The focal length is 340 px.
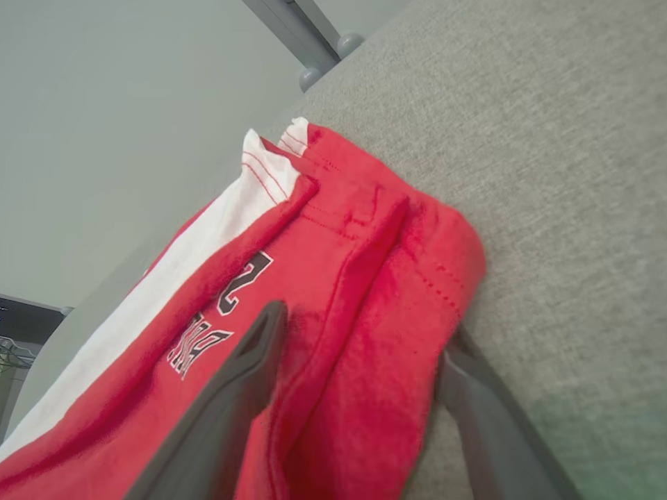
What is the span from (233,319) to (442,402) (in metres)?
0.085

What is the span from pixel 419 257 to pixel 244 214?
0.086 meters

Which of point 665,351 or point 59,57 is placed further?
point 59,57

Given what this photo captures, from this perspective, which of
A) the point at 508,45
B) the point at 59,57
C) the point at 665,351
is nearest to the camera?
the point at 665,351

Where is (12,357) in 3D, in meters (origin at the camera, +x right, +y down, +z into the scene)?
(-1.606, 0.535, 1.695)

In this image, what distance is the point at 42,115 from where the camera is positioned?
1.756 ft

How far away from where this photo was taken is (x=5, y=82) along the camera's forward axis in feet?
1.604

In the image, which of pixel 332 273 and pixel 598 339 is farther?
pixel 332 273

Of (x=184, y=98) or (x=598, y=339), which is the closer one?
(x=598, y=339)

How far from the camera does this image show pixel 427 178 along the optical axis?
0.371ft

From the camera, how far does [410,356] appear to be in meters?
0.085

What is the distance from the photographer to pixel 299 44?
1.634 feet

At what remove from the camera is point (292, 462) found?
8.7 centimetres

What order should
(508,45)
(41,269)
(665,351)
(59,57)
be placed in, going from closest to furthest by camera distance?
(665,351)
(508,45)
(59,57)
(41,269)

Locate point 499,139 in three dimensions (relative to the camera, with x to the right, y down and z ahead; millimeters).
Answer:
(49, -33, 102)

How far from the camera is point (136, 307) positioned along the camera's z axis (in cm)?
16.7

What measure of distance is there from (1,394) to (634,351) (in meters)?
3.010

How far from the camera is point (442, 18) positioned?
0.153m

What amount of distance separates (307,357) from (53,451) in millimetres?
139

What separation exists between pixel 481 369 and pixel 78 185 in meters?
0.780

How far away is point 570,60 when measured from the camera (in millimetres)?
98

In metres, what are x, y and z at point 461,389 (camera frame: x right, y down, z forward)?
(0.027, 0.030, 0.070)

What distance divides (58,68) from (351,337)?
603mm
